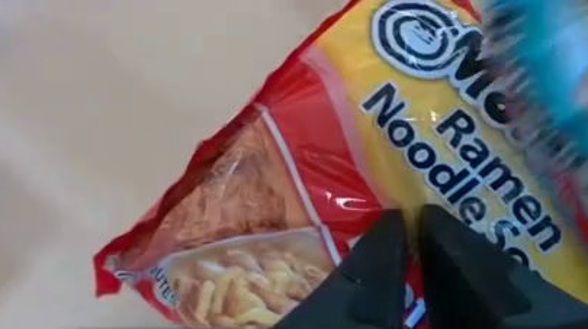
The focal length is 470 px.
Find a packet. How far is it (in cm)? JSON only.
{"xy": [370, 129], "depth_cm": 10.4}
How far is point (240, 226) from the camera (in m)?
0.102
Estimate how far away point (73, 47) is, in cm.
13.6
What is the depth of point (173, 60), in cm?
13.5
